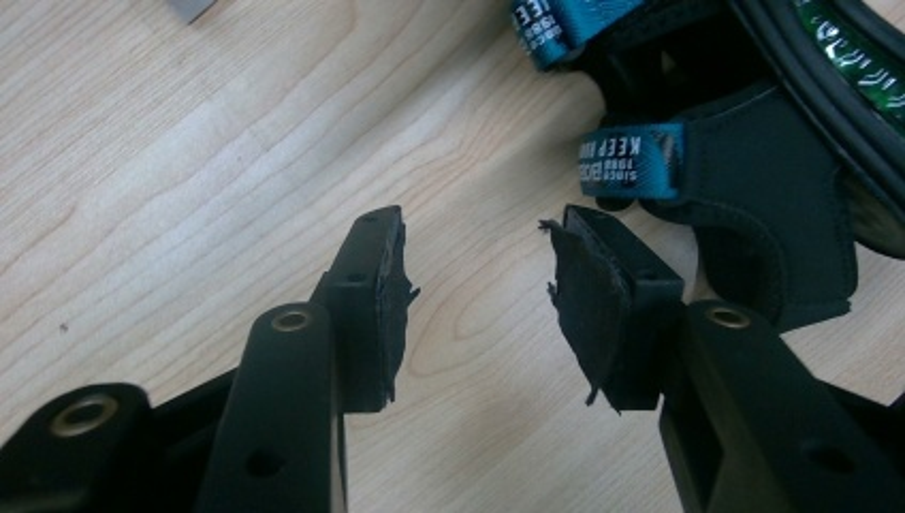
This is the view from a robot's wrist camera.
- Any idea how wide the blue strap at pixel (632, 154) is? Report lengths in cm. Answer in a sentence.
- The real-world width of the blue strap at pixel (632, 154) is close to 1.9 cm.
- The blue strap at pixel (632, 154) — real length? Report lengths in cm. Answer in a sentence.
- A ruler laid along the blue strap at pixel (632, 154) would read about 3.0 cm.
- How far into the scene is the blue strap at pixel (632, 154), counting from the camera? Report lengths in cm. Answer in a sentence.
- The camera's distance to the blue strap at pixel (632, 154) comes out to 12.4 cm.
